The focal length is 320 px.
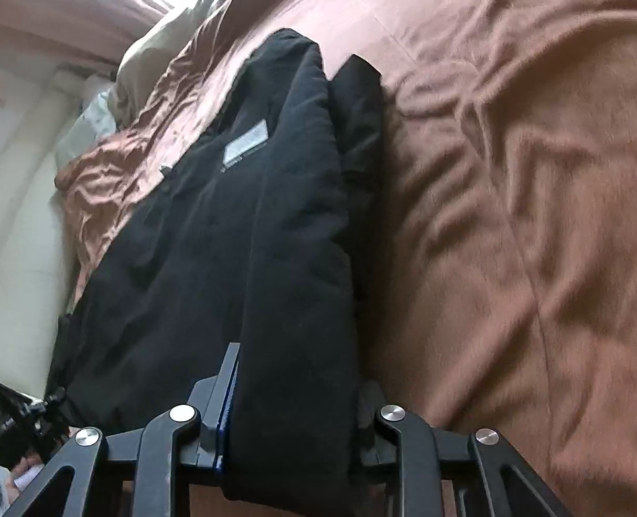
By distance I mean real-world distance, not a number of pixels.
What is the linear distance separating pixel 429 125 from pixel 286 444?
0.168 meters

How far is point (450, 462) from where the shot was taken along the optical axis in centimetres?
6.9

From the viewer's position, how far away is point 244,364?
0.093 meters

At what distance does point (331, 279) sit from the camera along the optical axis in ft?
0.341

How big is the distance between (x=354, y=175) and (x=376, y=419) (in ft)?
0.356

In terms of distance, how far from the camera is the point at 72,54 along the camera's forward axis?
43.06 inches

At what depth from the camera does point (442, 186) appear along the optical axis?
0.151 metres

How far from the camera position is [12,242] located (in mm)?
875

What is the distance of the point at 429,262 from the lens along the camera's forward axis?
145 millimetres

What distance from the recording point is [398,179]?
16.5 cm

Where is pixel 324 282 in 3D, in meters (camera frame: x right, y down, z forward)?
(0.002, 0.008, 0.103)

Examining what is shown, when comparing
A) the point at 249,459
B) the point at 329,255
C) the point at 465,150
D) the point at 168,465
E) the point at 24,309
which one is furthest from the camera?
the point at 24,309

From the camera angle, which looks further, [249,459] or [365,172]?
[365,172]

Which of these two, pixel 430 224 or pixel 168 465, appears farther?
pixel 430 224

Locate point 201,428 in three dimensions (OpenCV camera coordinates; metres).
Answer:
(-0.030, 0.045, 0.074)

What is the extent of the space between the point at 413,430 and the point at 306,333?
0.042m

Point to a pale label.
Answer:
(246,148)
